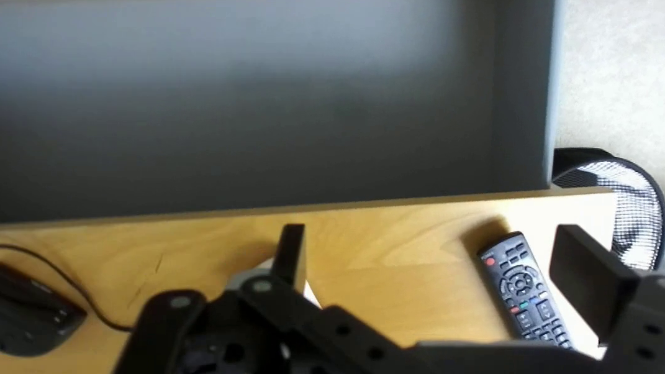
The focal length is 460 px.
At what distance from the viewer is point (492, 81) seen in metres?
0.662

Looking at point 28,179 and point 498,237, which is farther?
point 28,179

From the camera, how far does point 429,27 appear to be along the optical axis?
25.15 inches

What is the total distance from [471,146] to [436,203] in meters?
0.270

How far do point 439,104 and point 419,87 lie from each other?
0.040m

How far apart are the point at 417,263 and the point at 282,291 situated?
375 millimetres

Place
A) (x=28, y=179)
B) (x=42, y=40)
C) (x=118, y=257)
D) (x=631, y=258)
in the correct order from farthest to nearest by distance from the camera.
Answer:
(x=631, y=258) > (x=28, y=179) > (x=42, y=40) > (x=118, y=257)

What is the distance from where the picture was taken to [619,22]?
1168mm

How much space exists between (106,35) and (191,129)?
16.3 centimetres

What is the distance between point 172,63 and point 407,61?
32.8 cm

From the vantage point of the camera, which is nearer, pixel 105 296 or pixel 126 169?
pixel 105 296

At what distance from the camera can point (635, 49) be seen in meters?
1.187

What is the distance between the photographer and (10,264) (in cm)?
44.6

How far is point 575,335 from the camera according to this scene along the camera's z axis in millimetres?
491

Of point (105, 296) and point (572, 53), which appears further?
point (572, 53)

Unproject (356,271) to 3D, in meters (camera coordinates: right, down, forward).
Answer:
(0.024, 0.088, 0.469)

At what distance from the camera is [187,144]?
2.191 feet

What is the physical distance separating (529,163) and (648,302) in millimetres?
489

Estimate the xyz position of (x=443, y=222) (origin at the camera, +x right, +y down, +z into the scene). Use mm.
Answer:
(111, 36, 458)

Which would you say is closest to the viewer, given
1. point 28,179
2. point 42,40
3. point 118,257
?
point 118,257

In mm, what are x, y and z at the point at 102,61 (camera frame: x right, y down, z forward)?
(-315, -171, 631)

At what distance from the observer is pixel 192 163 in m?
0.676

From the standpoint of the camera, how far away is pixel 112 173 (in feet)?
2.212
